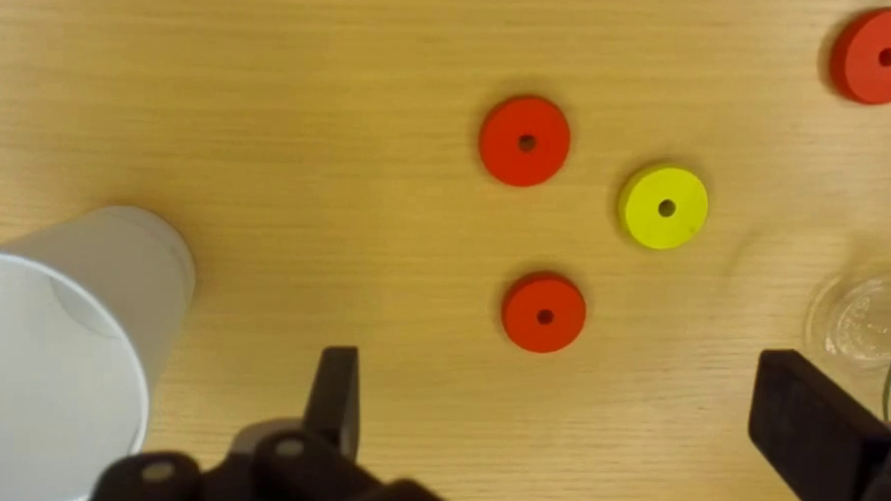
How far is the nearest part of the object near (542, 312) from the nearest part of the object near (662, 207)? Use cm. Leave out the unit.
3
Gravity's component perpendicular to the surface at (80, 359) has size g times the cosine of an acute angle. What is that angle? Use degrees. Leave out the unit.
86
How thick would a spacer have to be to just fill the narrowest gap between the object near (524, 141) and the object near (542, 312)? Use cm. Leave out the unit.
4
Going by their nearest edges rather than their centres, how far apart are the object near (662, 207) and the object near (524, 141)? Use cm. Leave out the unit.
3
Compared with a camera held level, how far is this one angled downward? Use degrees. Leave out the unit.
71
